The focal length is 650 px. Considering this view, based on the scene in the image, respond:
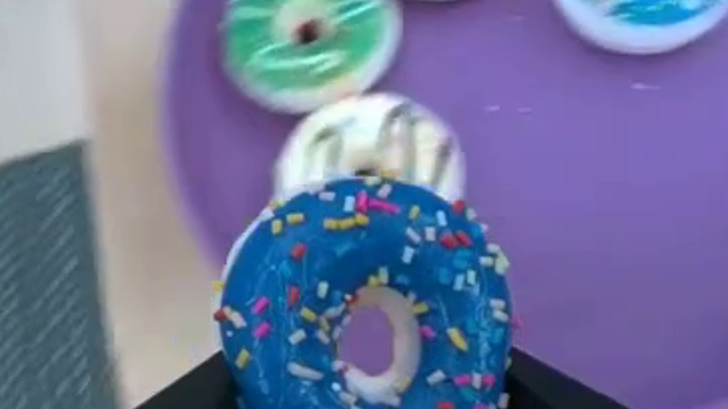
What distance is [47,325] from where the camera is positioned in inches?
7.18

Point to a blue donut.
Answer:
(366, 341)

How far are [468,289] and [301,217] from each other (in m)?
0.02

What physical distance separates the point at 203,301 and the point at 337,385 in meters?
0.11

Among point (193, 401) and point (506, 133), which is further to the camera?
point (506, 133)

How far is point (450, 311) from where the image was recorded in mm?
84

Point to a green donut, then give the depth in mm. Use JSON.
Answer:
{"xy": [307, 27], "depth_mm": 182}

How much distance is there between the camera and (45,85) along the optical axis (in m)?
0.21

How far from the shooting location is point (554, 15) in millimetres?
191

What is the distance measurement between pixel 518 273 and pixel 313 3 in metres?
0.09

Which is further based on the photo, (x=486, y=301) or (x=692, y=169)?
(x=692, y=169)

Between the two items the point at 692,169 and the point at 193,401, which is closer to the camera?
the point at 193,401

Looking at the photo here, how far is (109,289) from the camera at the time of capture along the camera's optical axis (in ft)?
0.60

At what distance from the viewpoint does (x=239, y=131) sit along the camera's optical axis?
184mm

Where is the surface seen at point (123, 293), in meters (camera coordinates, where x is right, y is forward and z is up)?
(-0.070, 0.183, -0.026)

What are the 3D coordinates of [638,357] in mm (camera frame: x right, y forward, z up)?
(64, 154, -36)

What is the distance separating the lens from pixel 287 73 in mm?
178

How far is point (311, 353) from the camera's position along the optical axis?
7.9 cm

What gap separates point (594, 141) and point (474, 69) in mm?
38
